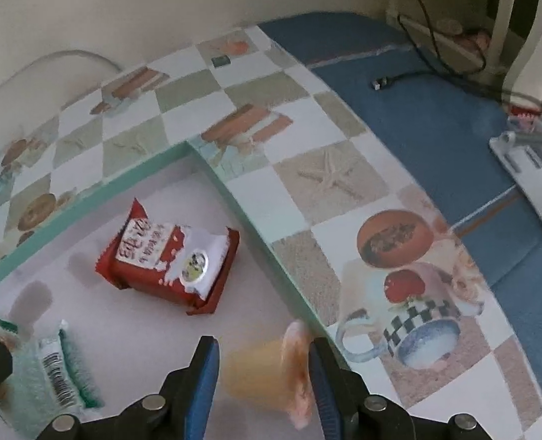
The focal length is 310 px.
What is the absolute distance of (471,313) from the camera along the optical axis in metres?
0.15

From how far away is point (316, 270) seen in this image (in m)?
0.17

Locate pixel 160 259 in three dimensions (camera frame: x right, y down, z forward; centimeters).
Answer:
(-5.9, 2.0, 15.7)

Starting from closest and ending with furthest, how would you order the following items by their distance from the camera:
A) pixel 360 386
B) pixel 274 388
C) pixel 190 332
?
pixel 360 386, pixel 274 388, pixel 190 332

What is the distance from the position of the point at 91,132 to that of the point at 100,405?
0.27m

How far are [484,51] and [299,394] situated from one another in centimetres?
47.9

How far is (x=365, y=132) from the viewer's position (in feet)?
0.77

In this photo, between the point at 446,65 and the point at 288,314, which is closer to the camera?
the point at 288,314

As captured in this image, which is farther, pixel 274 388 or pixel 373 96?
pixel 373 96

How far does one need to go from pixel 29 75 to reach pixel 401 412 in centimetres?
49.3

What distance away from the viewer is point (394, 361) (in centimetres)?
14.1

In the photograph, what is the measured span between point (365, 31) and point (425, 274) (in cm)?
35.6

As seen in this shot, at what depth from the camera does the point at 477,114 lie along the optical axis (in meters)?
0.25

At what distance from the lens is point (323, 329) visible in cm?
13.0

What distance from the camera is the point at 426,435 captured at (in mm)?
59

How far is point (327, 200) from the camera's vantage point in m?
0.20

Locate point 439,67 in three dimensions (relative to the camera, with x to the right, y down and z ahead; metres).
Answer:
(0.200, -0.190, 0.298)

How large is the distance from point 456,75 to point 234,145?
27.4cm

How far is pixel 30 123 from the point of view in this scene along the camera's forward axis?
335 mm

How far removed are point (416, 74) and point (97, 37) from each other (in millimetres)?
391

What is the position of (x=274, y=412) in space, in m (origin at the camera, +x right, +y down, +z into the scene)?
(0.002, 0.094, 0.131)

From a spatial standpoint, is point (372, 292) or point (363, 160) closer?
point (372, 292)

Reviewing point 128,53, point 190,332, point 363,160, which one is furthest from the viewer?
point 128,53
